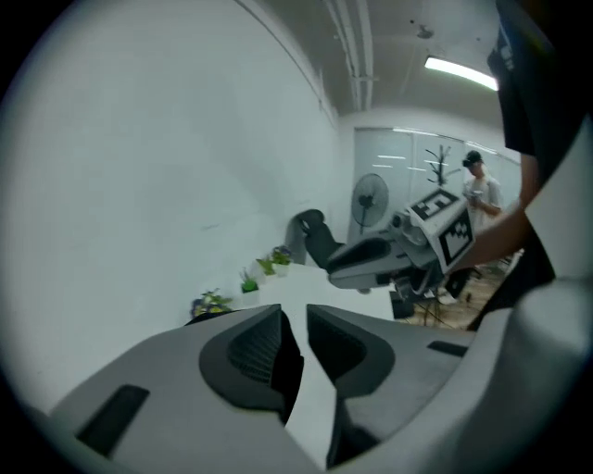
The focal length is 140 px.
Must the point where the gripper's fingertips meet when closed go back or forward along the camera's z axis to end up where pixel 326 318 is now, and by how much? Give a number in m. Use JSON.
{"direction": "back", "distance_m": 0.034}

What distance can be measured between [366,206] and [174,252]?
2304 millimetres

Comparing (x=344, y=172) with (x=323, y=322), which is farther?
(x=344, y=172)

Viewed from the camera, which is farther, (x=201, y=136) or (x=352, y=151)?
(x=352, y=151)

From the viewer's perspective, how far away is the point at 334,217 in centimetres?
252.1

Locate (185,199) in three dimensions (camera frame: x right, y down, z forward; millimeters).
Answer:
(-298, -101, 316)

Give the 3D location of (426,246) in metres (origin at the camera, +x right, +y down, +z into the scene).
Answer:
(0.155, 0.012, 0.130)

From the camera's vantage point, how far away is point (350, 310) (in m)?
0.469

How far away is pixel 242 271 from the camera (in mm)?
559

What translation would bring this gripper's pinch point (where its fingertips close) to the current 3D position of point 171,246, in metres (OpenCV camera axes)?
(-0.331, -0.027, 0.185)

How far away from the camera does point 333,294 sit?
55.6 centimetres

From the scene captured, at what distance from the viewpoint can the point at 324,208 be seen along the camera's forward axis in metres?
1.720

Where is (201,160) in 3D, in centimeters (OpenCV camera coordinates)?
(-27.4, -22.3, 33.3)

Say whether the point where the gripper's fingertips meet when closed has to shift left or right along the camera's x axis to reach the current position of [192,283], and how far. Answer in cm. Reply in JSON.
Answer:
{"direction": "left", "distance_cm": 32.0}

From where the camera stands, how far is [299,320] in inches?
17.20

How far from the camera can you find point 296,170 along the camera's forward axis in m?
0.897

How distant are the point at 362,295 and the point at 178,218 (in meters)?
0.706

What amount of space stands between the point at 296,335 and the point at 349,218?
2.622 metres

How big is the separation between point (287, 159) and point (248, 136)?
0.339 m

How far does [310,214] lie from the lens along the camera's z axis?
3.390 ft

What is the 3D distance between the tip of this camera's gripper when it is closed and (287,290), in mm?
515

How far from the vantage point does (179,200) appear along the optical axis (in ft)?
0.982

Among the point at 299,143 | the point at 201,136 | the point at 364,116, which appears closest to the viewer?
the point at 201,136

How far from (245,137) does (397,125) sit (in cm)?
295.4

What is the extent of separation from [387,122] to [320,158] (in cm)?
199.6

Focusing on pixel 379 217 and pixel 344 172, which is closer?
pixel 379 217

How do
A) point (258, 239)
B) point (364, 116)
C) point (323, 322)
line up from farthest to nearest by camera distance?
point (364, 116) > point (258, 239) > point (323, 322)
